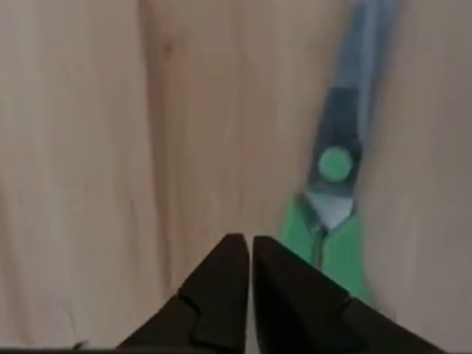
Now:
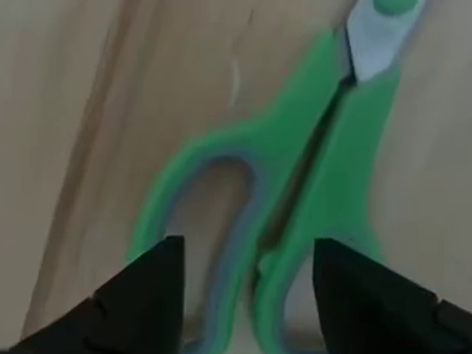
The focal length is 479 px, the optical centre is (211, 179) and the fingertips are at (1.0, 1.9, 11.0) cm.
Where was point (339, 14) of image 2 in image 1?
[300, 190]
